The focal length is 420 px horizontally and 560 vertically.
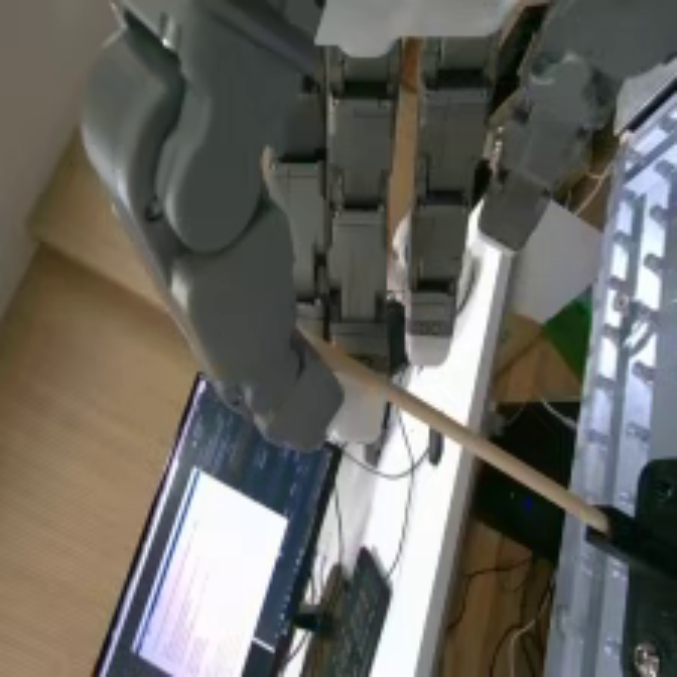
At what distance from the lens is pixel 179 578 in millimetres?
796

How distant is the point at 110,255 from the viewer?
2349mm

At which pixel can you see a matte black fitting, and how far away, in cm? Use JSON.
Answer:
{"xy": [654, 548], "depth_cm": 14.3}

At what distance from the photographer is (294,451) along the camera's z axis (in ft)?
2.734

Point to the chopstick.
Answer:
(479, 448)

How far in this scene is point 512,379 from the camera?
1.840 meters

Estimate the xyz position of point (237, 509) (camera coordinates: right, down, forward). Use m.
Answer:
(-0.209, 0.257, 0.818)

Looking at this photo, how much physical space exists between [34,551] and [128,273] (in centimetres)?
122.6

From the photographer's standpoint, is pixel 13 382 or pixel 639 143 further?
pixel 13 382

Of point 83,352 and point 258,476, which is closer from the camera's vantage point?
point 258,476

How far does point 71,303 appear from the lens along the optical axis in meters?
2.452

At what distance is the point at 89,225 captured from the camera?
92.51 inches

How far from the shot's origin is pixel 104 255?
7.683 ft

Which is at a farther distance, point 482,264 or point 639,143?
point 482,264

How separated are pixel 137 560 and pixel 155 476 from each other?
5.775 ft

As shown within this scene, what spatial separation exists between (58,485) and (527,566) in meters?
2.370

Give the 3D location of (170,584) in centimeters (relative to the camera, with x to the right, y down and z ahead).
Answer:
(-33.3, 36.1, 79.4)

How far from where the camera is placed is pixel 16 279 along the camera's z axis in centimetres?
234.4

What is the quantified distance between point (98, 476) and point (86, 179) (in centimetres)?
128.8
